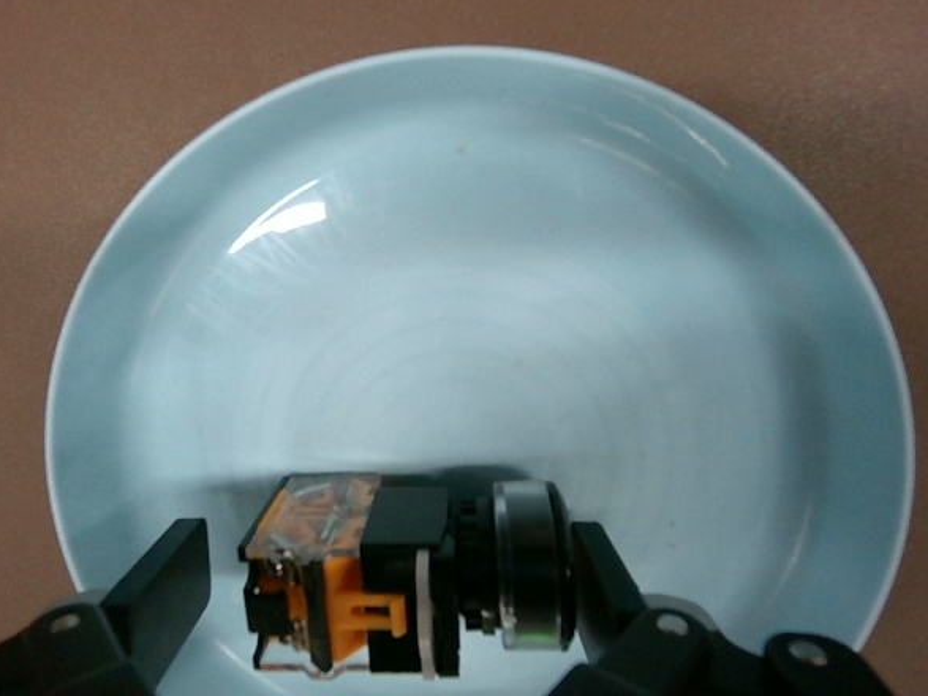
Operator: The gripper must shift which way to line up with the light blue plate at <451, 257>, left or right? Reply in plain English.
Robot: Right, as far as I can tell.
Operator: What distance separates the light blue plate at <451, 257> from the camera? Use cm. No need to be exact. Reply in plain English.
Robot: Estimated at 14 cm.
